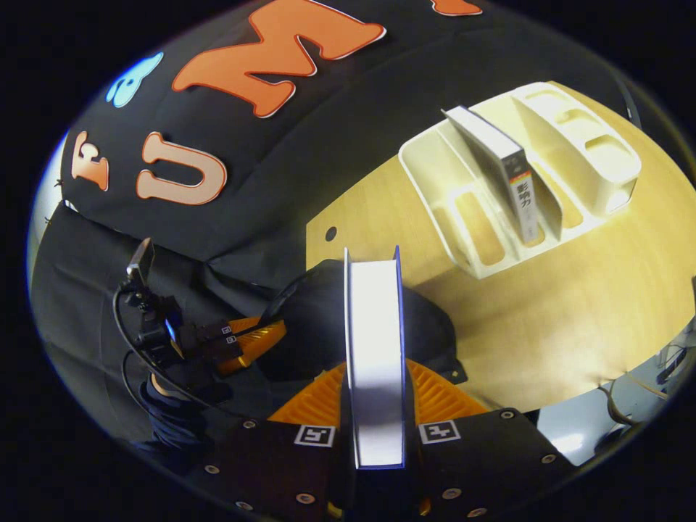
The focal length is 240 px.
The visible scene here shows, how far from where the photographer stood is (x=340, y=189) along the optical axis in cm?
74.4

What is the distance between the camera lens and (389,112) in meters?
0.453

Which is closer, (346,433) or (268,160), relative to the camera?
(346,433)

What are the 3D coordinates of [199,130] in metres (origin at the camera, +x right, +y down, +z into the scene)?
(-0.354, -0.343, 0.375)

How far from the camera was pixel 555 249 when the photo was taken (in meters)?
0.270

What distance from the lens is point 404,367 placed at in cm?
11.9

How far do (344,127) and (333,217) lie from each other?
0.364 metres

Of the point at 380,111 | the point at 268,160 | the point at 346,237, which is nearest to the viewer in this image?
the point at 380,111

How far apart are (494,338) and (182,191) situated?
0.879 metres

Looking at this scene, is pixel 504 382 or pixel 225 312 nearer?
pixel 504 382

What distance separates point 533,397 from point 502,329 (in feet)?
0.515

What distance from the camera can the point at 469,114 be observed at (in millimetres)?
210

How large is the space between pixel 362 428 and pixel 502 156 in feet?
0.878

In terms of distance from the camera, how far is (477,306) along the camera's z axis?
360 millimetres

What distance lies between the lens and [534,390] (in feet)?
0.736

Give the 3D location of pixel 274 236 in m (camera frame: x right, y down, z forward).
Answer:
(-0.311, -0.116, 0.943)

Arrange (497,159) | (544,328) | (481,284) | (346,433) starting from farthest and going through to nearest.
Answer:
(481,284)
(544,328)
(497,159)
(346,433)

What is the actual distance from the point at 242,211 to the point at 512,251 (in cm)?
77.8

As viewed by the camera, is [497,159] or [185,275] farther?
[185,275]

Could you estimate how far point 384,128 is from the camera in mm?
510

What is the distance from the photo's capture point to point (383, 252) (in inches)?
22.43

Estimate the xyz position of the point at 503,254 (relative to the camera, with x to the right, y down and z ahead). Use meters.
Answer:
(0.273, -0.016, 0.345)

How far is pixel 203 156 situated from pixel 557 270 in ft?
2.636
